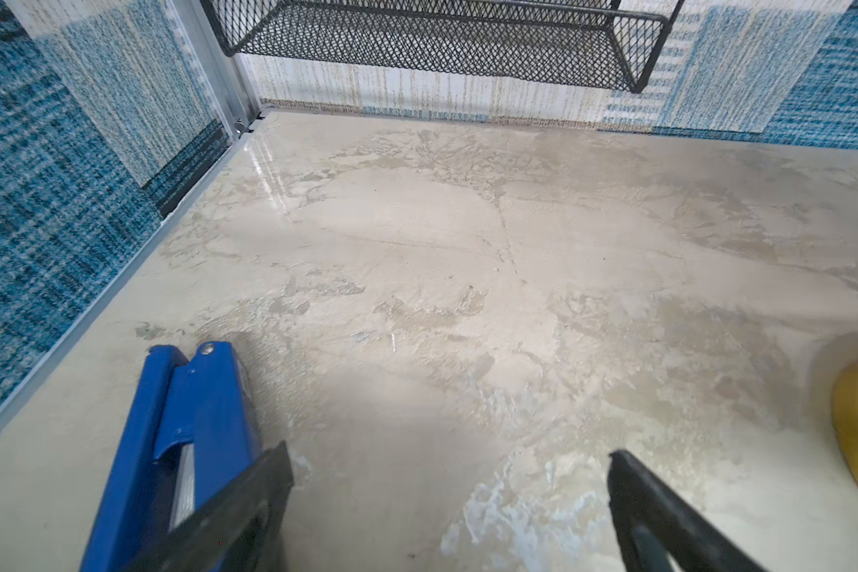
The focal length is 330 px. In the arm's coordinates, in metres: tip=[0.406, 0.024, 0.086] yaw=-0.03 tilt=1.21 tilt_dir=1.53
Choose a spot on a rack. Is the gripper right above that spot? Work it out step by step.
Rack: at (584, 43)
Where the gripper would land: (440, 517)
Offset right in the picture ≈ 0.134 m
Offset up in the picture ≈ 0.335 m
Picture right, in the arm's axes = (cos(yaw), sin(yaw)) = (cos(-0.03), sin(-0.03)) = (1.000, -0.030)
Picture up, in the arm's axes = (-sin(yaw), cos(yaw)) = (0.030, 1.000)
Move = offset right · picture right + offset up · picture up = 0.134 · (1.000, -0.030) + 0.335 · (0.030, 1.000) = (0.144, 0.331) m
Target = tip + move = (0.406, 0.024) + (0.144, 0.331) = (0.550, 0.355) m
Distance to move = √(0.144² + 0.331²) = 0.361 m
Lined up (within 0.02 m)? 0.361 ≥ 0.02, so no
